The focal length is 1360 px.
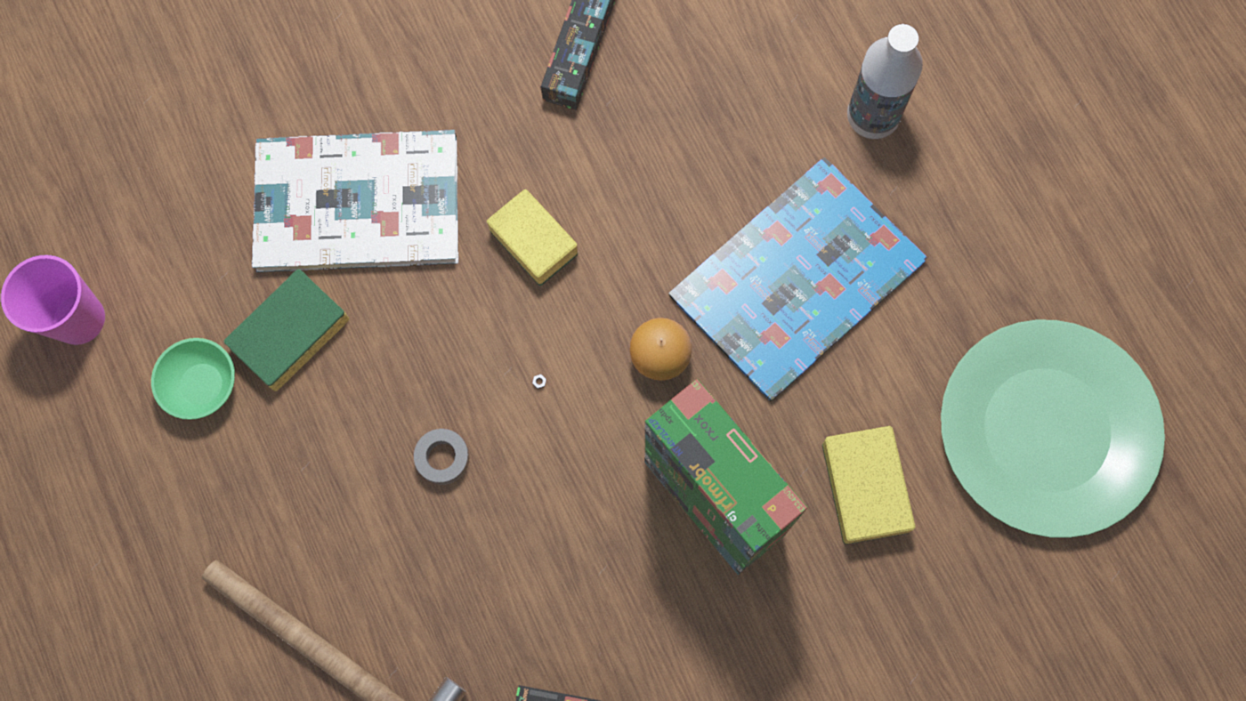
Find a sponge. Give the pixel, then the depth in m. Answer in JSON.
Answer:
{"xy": [287, 330], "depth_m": 1.473}

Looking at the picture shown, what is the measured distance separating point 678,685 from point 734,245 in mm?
481

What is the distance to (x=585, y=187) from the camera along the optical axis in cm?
154.3

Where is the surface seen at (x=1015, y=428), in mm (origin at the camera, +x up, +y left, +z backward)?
(-84, -422, -1460)

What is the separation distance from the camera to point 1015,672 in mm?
1399

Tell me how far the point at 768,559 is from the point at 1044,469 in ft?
1.023

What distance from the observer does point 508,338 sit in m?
1.499

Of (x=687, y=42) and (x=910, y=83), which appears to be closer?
(x=910, y=83)

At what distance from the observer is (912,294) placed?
150.5 cm

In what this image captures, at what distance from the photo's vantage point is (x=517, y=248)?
148.8 cm

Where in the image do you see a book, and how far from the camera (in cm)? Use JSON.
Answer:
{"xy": [355, 201], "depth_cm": 152.4}

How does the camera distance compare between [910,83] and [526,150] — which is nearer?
[910,83]

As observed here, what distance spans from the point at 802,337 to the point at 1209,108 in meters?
0.550

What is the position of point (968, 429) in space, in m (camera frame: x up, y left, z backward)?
(-0.085, -0.371, -1.454)

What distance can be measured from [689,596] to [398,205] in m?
0.540

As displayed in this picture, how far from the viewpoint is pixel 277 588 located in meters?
1.432

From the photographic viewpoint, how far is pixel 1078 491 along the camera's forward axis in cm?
144.0

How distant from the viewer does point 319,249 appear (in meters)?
1.510
